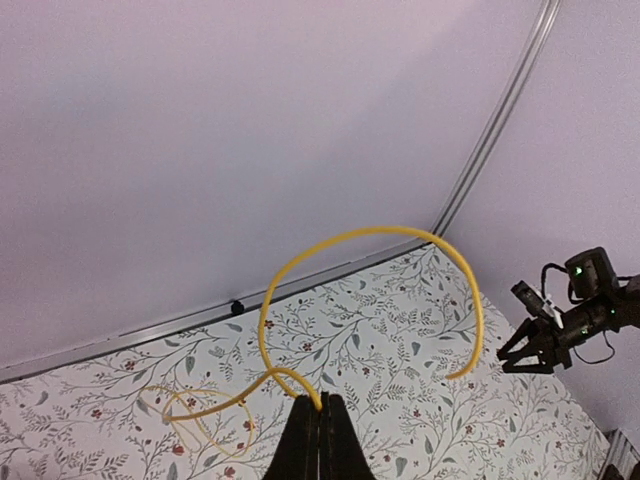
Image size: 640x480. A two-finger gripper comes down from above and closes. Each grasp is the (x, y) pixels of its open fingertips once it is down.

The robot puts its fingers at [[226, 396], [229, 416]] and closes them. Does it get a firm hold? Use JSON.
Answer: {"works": true}

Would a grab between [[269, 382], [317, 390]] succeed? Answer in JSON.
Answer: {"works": true}

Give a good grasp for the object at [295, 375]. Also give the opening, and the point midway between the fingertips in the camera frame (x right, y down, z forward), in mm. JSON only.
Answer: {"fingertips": [[224, 417], [254, 370]], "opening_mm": 83, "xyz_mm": [-104, 213, 418]}

